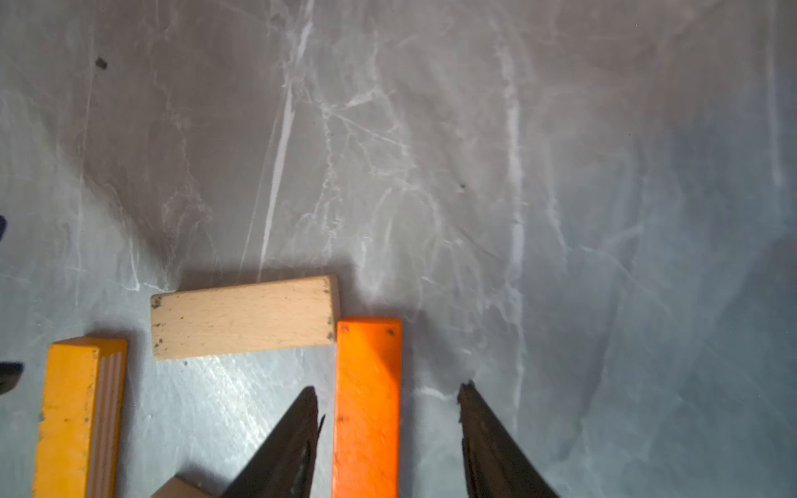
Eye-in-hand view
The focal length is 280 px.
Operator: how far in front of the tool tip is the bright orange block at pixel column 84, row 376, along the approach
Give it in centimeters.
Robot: Looks like 3.1 cm.
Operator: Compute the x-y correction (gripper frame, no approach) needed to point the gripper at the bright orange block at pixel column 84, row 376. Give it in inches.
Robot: It's 5.9 in left and 1.1 in down in the gripper's frame.
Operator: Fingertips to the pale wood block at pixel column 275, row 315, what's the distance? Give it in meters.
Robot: 0.069 m in a straight line.
